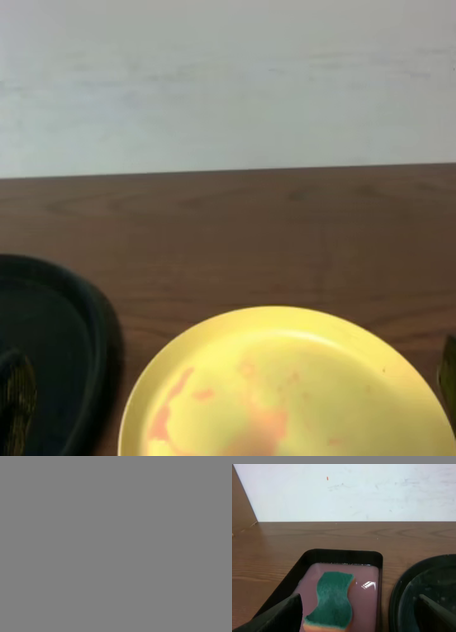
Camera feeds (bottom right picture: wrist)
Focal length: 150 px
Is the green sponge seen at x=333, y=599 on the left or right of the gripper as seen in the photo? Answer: left
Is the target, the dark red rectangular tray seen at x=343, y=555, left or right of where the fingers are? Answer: left
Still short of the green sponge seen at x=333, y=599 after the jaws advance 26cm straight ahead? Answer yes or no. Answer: No
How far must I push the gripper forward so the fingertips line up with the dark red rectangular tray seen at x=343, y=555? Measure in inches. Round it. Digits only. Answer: 10
